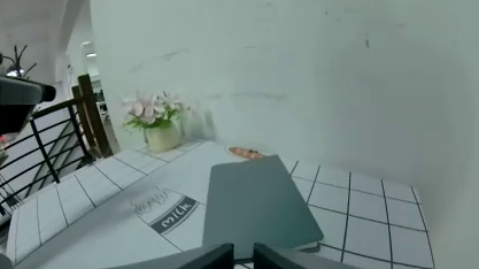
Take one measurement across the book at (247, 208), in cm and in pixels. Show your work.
Physical span ≈ 17.2 cm
Edges: (204, 220), (301, 195)
Span in the image = √((301 − 204)² + (220 − 195)²) = 100 px
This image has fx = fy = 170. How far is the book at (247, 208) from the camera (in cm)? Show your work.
Distance = focal length × physical span ÷ span in the image = 170 × 17.2 ÷ 100 = 29.2 cm
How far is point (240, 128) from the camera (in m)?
0.49
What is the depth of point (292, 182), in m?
0.34
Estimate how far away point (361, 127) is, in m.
0.31
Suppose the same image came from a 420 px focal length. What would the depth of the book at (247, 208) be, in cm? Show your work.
Distance = focal length × physical span ÷ span in the image = 420 × 17.2 ÷ 100 = 72.2 cm
